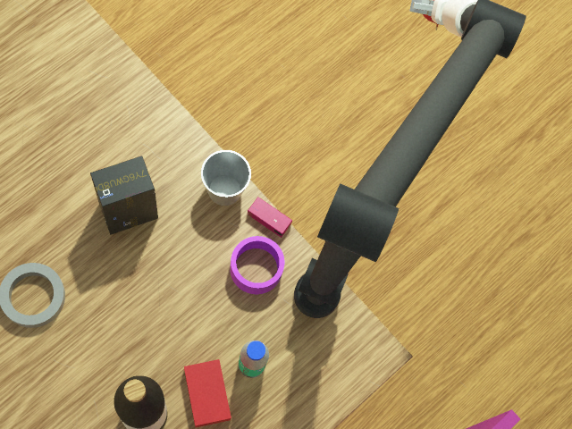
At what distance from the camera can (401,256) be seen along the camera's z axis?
2740 mm

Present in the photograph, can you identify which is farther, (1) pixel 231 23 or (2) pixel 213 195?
(1) pixel 231 23

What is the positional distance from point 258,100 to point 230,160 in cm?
105.6

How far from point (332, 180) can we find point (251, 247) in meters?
1.003

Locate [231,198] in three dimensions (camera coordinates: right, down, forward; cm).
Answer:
(-9.5, -2.8, 178.8)

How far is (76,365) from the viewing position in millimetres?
1739

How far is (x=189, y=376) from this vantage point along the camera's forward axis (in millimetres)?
1717

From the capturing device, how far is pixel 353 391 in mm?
1765

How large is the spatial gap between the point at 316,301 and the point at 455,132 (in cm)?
125.2

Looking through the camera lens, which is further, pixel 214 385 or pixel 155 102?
pixel 155 102

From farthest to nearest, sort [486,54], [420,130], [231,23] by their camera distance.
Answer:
[231,23]
[486,54]
[420,130]

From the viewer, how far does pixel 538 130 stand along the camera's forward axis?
9.471 feet

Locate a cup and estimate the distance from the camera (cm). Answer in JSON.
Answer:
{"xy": [225, 176], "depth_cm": 186.1}

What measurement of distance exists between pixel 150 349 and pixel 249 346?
8.56 inches

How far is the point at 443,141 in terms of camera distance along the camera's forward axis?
2.852 meters

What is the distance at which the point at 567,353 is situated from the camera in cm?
269.5

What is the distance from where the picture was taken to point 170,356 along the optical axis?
175.7cm

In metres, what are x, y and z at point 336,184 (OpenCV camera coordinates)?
(0.139, -0.082, 2.787)
